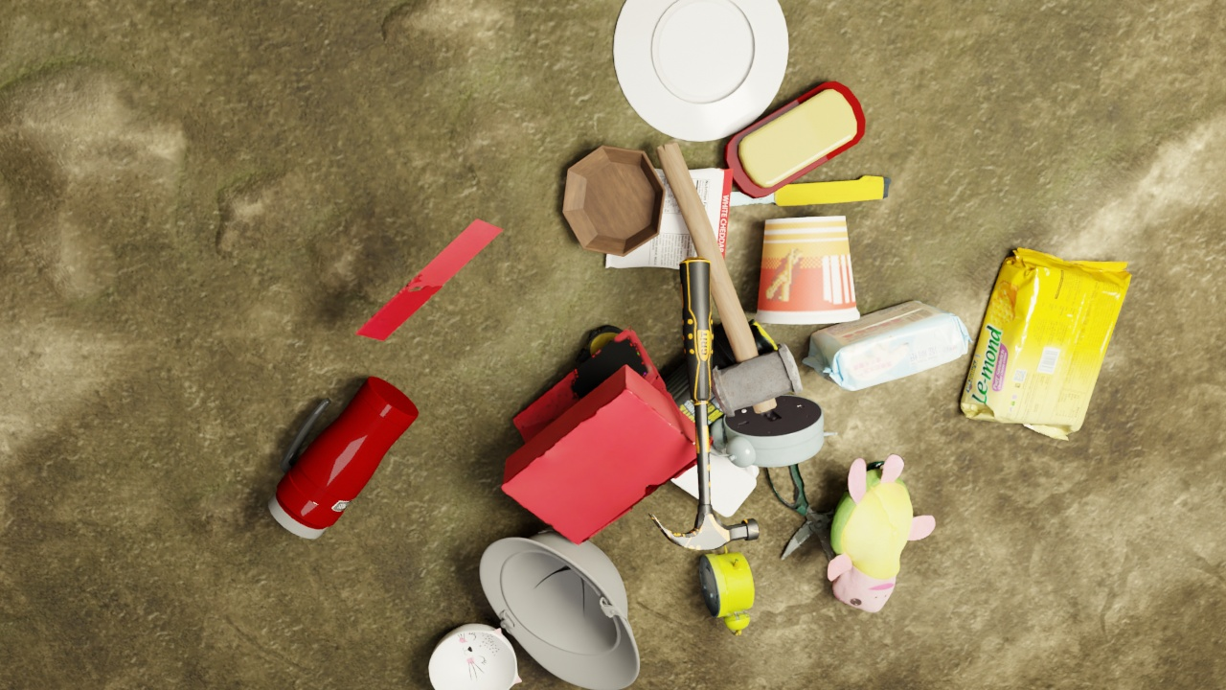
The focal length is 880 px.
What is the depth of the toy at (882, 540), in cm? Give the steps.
Edges: (900, 456), (849, 606)
Real size parallel to the image plane ~ 20.9 cm
Size in pixels = sqrt((900 - 849)**2 + (606 - 456)**2) = 158 px
Depth = focal length * real size / size in pixels = 880 * 20.9 / 158 = 116.4 cm
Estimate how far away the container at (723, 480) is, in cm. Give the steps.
Edges: (682, 473), (737, 510)
Real size parallel to the image plane ~ 8.7 cm
Size in pixels = sqrt((737 - 682)**2 + (510 - 473)**2) = 66 px
Depth = focal length * real size / size in pixels = 880 * 8.7 / 66 = 116.0 cm
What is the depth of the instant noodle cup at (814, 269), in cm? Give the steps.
Edges: (806, 216), (806, 325)
Real size parallel to the image plane ~ 13.1 cm
Size in pixels = 325 - 216 = 109 px
Depth = focal length * real size / size in pixels = 880 * 13.1 / 109 = 105.8 cm
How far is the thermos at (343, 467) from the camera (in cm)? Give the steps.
Edges: (388, 382), (281, 526)
Real size parallel to the image plane ~ 21.9 cm
Size in pixels = sqrt((388 - 281)**2 + (526 - 382)**2) = 179 px
Depth = focal length * real size / size in pixels = 880 * 21.9 / 179 = 107.7 cm
